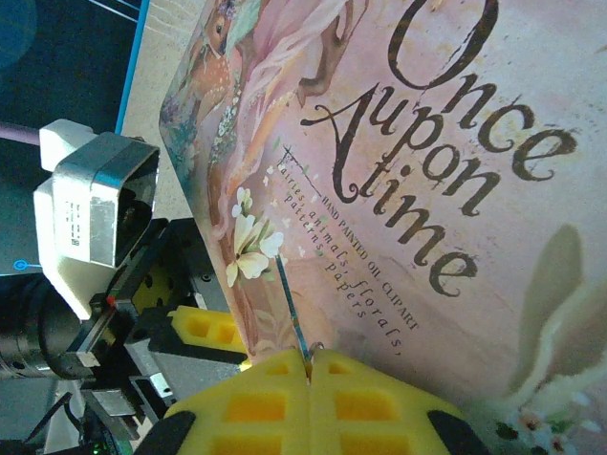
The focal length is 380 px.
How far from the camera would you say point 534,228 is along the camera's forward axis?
6.8cm

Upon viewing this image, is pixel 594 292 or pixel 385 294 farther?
pixel 385 294

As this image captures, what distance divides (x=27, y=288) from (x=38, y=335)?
31mm

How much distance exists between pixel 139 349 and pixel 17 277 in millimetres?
109

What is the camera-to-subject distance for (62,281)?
5.91 inches

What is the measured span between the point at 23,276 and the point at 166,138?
0.109 metres

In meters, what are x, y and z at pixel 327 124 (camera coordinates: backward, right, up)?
(-0.112, 0.007, 0.031)

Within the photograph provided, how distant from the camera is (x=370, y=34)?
0.103 metres

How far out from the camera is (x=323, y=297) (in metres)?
0.106

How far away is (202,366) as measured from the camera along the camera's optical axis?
0.140 m

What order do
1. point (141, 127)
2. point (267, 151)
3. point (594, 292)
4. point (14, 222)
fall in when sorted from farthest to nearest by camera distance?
point (14, 222) → point (141, 127) → point (267, 151) → point (594, 292)

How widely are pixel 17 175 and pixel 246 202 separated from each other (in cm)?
61.0

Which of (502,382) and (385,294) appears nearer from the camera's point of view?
(502,382)

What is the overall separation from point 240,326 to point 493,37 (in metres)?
0.112

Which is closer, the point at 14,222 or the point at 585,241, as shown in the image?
the point at 585,241

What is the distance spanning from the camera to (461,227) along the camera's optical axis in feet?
0.258

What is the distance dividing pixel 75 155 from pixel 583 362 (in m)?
0.158

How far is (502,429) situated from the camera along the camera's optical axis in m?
0.069

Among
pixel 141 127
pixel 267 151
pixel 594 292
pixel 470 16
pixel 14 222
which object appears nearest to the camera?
pixel 594 292

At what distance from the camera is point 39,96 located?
56.6 centimetres

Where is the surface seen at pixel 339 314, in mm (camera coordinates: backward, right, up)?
(-101, 10, -23)

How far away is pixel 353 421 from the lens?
0.200ft

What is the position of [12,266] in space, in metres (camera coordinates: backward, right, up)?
(-0.600, -0.471, -0.063)
